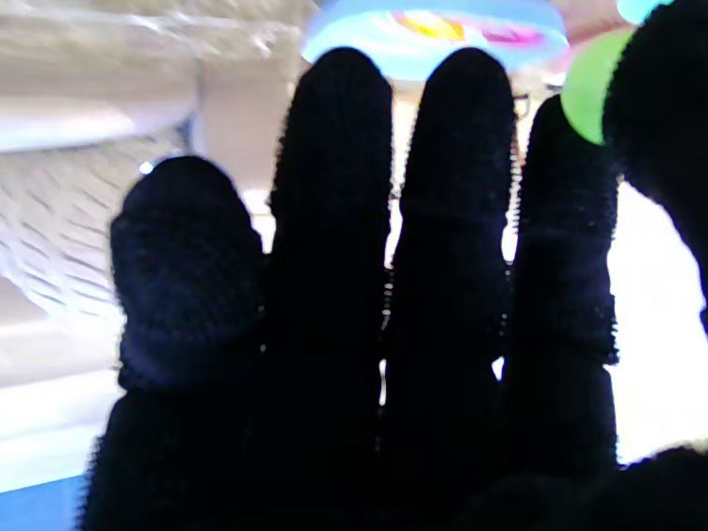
Prompt: Please compute the straight-line distance between the spot at (155, 239) and the spot at (104, 137).
a. 129 mm b. 451 mm c. 241 mm d. 69 mm
Response: b.

Prompt: depth from camera for the spot at (95, 140)
a. 162 mm b. 230 mm c. 464 mm d. 327 mm
Response: c.

Prompt: Along the viewing direction, how far away is the spot at (155, 239)?
a. 109 mm b. 73 mm
Response: b.

Prompt: What is the depth value of the spot at (5, 482)?
a. 427 mm b. 768 mm c. 1382 mm
Response: a.

Prompt: For the log: distance between the spot at (14, 328) and the spot at (99, 62)?
a. 224 mm b. 103 mm
Response: a.

